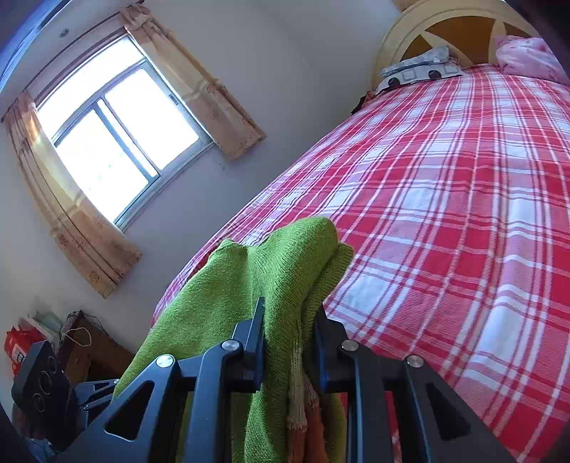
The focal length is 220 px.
How far away from the viewer does the surface at (159, 154) sit? A rough figure will do. Answer in a sentence. I'd estimate 1256 millimetres.
Is the surface at (368, 177) nearer the camera than the surface at (253, 425) is? Write 1 for yes and 0 for no. 0
How far from the surface at (368, 177) is the surface at (255, 129)? A rough figure will do. Tell me briefly. Straight line: 1270 millimetres.
Can you tell how far the surface at (136, 243) is from the camera? A rough figure will do. Tell me briefly. Roughly 1219 millimetres from the viewpoint.
Depth to the surface at (255, 129), please. A rough figure will do. Tell me briefly. About 1382 millimetres from the camera.
between the surface at (115, 314) and the surface at (374, 201) which is further from camera
Answer in a sentence. The surface at (115, 314) is more distant.
